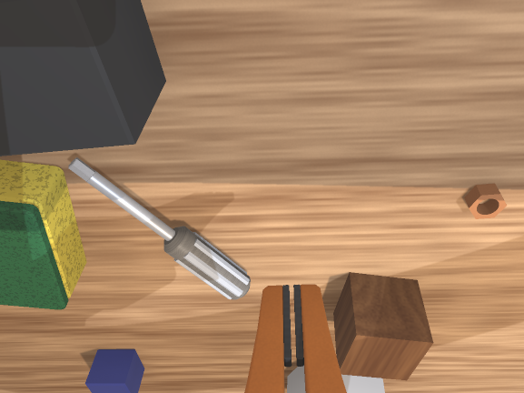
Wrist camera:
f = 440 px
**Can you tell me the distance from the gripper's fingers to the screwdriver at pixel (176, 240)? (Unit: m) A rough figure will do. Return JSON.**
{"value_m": 0.10}

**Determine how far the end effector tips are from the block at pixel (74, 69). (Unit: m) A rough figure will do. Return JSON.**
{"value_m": 0.10}

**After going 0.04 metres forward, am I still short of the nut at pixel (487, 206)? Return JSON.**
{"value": true}

